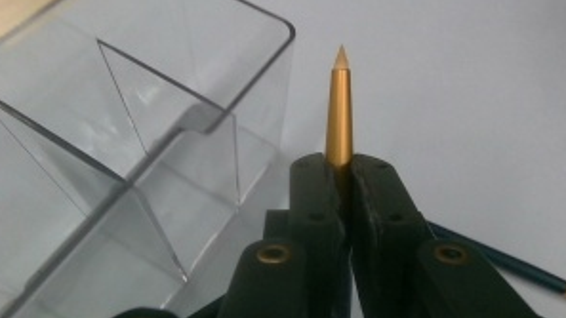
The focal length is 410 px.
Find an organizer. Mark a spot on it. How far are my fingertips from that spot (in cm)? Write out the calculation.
Where the fingertips would meet: at (334, 191), depth ≈ 11.4 cm
Organizer: at (119, 90), depth ≈ 15.7 cm
Forward = object depth - fingertip depth = 15.7 - 11.4 = 4.3 cm
Right of the fingertips ≈ -7.8 cm
Down from the fingertips ≈ -3.6 cm
Straight-line distance = sqrt(forward^2 + right^2 + down^2) = sqrt(4.3^2 + (-7.8)^2 + (-3.6)^2) = 9.6 cm
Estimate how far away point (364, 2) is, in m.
0.289
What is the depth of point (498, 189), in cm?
22.6
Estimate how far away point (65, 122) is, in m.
0.147
